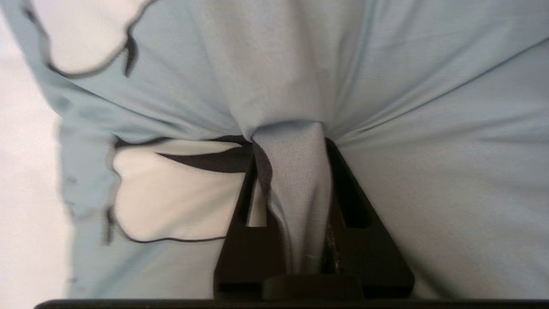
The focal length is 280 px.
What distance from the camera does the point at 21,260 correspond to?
24.2 centimetres

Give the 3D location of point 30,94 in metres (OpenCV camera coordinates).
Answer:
(-0.247, -0.061, 0.281)

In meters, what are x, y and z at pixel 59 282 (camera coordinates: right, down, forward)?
(-0.181, 0.108, 0.232)

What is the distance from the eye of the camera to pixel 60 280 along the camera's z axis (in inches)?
9.16

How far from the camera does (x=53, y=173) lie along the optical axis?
0.26m

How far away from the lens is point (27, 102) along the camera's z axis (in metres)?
0.28

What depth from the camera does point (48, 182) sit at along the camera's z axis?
255mm

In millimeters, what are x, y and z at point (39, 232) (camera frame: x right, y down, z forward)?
(-208, 69, 245)

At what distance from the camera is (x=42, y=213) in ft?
0.82

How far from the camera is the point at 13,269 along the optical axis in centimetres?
24.1

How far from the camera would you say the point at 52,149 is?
26.3cm

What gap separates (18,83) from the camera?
0.938 ft
